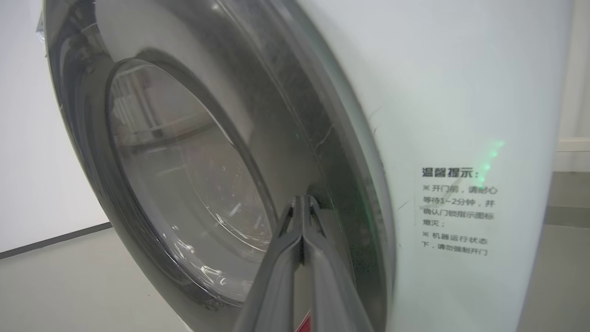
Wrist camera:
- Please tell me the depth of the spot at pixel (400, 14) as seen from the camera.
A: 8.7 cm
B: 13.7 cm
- A: 8.7 cm
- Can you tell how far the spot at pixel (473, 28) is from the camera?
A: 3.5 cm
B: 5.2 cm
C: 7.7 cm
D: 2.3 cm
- C: 7.7 cm
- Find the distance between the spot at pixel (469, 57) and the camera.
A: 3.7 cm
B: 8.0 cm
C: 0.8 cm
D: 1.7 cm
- B: 8.0 cm
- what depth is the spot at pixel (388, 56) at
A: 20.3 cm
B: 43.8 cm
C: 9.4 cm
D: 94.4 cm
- C: 9.4 cm
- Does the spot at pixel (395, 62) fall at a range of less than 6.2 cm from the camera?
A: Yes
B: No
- B: No
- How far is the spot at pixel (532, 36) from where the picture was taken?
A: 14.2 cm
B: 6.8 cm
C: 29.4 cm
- B: 6.8 cm
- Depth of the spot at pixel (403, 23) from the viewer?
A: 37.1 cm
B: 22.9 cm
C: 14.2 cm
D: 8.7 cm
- D: 8.7 cm
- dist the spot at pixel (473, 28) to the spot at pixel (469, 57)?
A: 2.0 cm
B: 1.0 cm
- B: 1.0 cm
